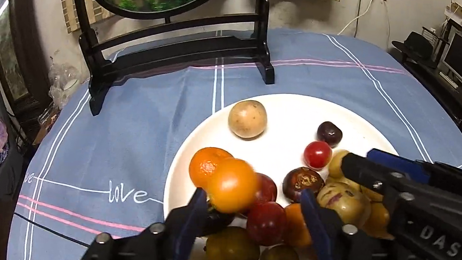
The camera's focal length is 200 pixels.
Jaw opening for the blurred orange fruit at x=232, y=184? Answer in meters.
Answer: The blurred orange fruit at x=232, y=184: about 0.035 m.
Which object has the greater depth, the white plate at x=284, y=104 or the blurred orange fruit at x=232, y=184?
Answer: the white plate
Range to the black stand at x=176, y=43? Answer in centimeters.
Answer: Roughly 31.4 cm.
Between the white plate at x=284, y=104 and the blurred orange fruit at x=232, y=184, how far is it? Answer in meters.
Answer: Close to 0.151 m.
